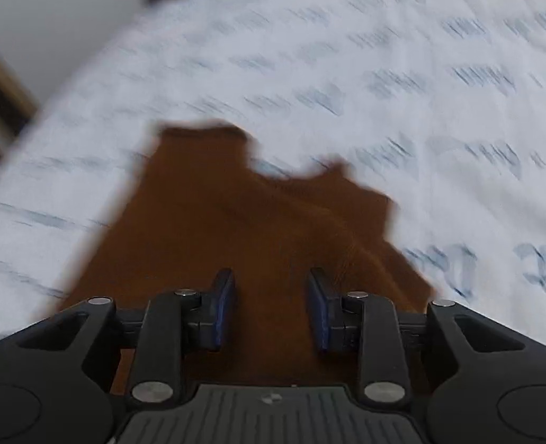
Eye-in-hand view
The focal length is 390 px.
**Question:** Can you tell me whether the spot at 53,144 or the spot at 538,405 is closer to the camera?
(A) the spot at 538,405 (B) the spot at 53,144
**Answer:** (A)

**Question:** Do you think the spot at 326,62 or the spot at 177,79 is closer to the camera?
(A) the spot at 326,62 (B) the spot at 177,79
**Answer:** (A)

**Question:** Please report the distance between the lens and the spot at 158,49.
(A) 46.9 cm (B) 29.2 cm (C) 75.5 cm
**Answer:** (A)

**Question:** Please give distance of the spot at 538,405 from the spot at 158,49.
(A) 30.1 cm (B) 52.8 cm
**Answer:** (B)

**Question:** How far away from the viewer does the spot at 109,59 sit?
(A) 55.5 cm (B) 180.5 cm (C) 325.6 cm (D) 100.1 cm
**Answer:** (A)

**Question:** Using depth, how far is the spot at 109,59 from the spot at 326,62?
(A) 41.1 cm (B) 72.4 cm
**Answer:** (A)

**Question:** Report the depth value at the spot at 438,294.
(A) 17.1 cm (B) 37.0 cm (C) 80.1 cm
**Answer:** (A)

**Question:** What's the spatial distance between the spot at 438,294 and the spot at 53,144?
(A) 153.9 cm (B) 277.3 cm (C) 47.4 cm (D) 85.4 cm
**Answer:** (C)

